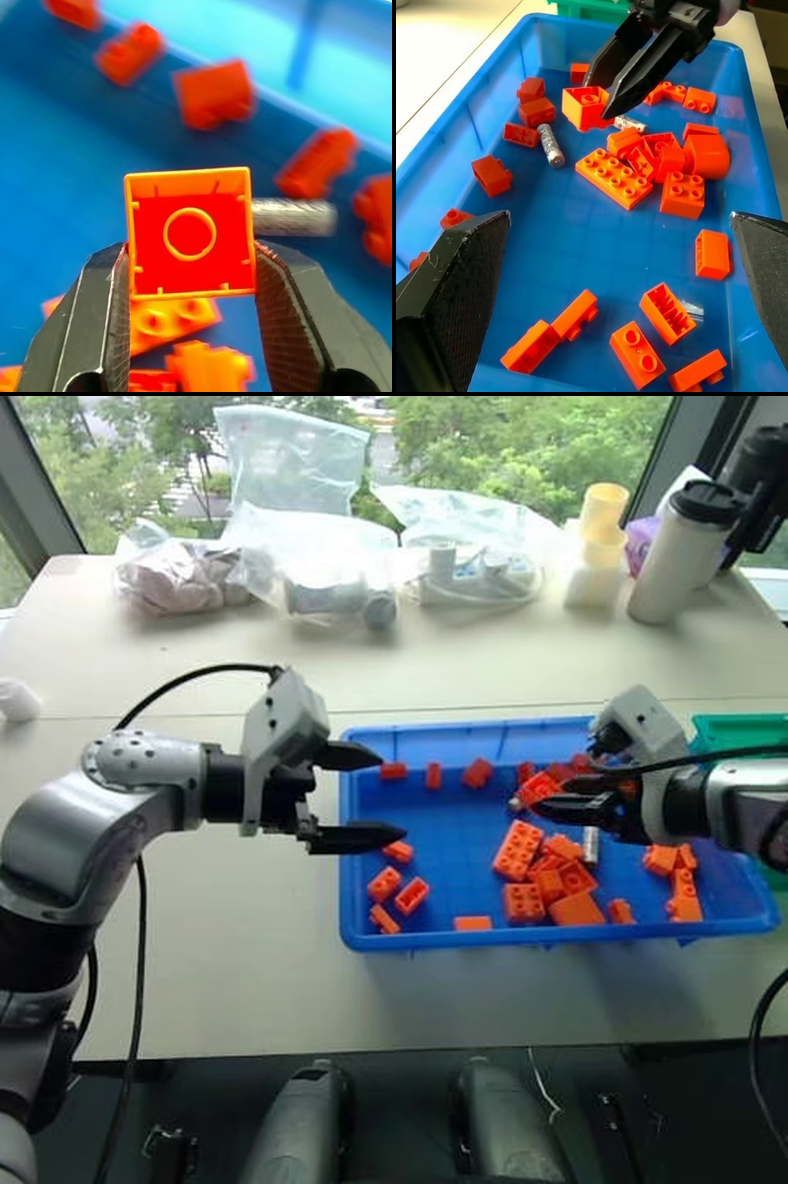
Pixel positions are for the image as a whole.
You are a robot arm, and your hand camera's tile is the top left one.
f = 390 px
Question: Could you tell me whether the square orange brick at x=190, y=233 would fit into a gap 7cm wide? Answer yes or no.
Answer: Yes

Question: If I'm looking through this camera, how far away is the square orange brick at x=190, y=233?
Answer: Somewhere near 0.10m.

